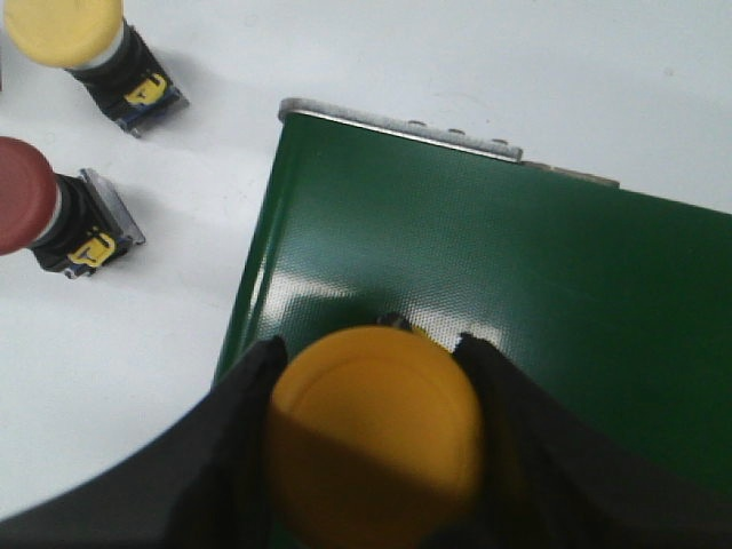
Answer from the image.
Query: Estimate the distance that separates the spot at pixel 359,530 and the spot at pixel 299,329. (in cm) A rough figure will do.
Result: approx 9 cm
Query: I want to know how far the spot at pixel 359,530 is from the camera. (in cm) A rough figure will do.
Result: Somewhere near 9 cm.
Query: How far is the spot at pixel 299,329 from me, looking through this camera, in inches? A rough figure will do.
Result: Close to 7 in.
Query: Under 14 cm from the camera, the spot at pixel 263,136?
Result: No.
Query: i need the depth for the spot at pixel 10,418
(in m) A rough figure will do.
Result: Approximately 0.24 m.
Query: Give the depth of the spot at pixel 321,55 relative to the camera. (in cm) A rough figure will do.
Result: It's 26 cm away.
